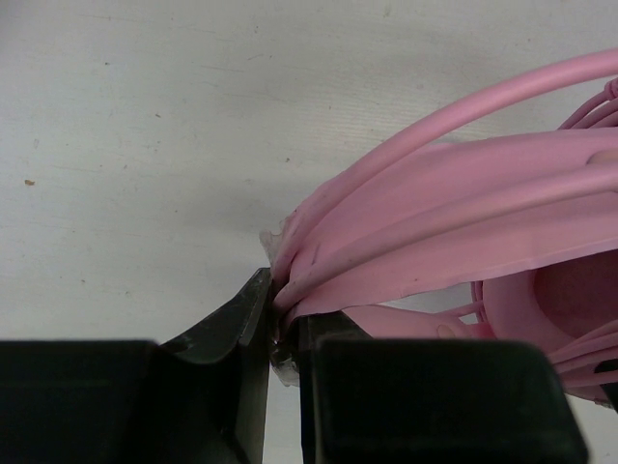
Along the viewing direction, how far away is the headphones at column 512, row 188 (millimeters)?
Around 90 millimeters
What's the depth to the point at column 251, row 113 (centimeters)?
Around 26.2 centimeters
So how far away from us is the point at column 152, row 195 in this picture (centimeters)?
Around 27.2 centimeters
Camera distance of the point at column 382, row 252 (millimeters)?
Around 97 millimeters
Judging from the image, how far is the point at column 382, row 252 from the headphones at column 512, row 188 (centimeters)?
Around 3.4 centimeters
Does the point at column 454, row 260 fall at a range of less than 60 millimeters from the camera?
No
